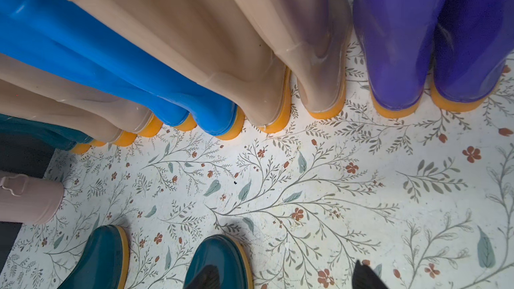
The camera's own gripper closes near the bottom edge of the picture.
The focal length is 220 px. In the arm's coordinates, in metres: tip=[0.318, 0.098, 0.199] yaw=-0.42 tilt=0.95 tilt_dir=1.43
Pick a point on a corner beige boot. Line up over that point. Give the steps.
Corner beige boot: at (295, 7)
Spot straight below the gripper: (349, 268)
Gap right in the picture ≈ 0.002 m
Gap up in the picture ≈ 0.166 m
Picture right, in the arm's axes = (cos(yaw), sin(yaw)) = (cos(-0.42), sin(-0.42)) = (0.913, -0.408)
Picture up, in the arm's axes = (-sin(yaw), cos(yaw)) = (0.408, 0.913)
Move = gap right × picture right + gap up × picture up = 0.002 × (0.913, -0.408) + 0.166 × (0.408, 0.913) = (0.070, 0.151) m
Target = tip + move = (0.318, 0.098) + (0.070, 0.151) = (0.388, 0.249) m
Distance to move = √(0.070² + 0.151²) = 0.166 m
Lined up to begin with (within 0.02 m)? 0.166 ≥ 0.02, so no
